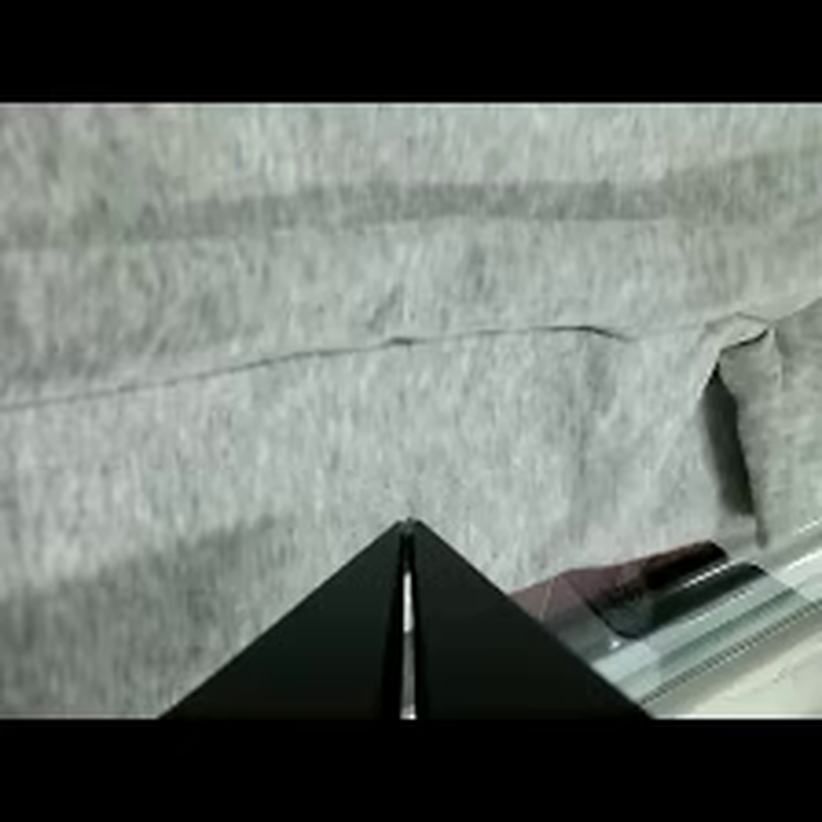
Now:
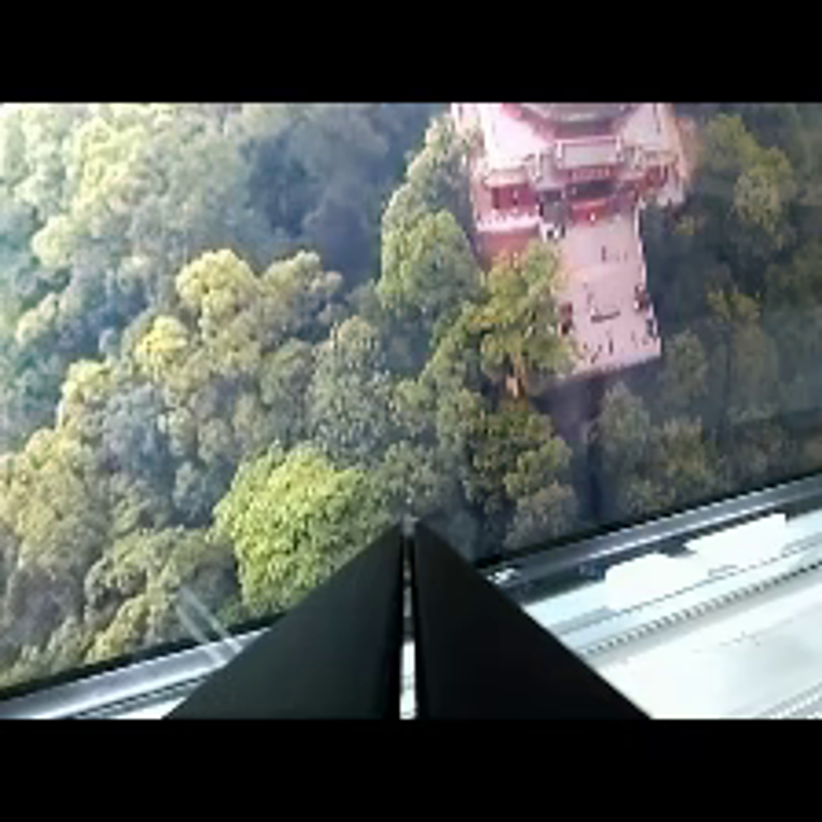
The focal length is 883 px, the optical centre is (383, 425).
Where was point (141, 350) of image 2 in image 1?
out of view
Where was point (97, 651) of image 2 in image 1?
out of view
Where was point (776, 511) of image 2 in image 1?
out of view
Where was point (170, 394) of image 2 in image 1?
out of view
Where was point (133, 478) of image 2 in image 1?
out of view
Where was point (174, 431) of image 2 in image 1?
out of view
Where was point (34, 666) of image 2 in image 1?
out of view
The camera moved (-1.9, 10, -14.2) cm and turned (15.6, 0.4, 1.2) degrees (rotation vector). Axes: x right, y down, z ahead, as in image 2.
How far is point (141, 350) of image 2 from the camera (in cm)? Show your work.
Same point in image 1: out of view, so can't triangulate
Estimated depth ≈ 29.5 cm
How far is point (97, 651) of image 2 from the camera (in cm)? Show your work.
Same point in image 1: out of view, so can't triangulate
Estimated depth ≈ 31.8 cm
